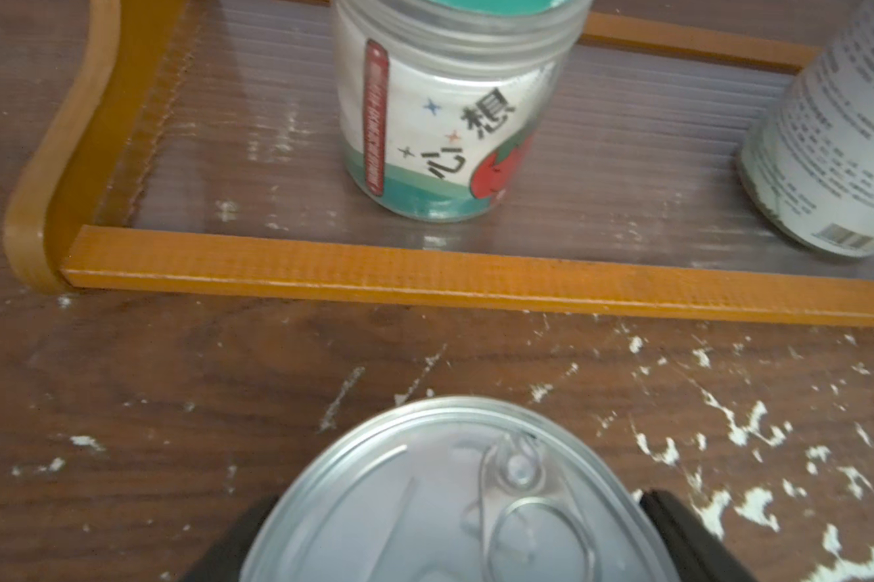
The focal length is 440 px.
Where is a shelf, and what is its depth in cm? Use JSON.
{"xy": [499, 280], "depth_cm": 17.3}
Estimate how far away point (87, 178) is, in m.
0.16
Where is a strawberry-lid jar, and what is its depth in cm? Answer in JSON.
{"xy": [451, 68], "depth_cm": 12.6}
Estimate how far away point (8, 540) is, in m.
0.13
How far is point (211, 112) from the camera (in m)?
0.21
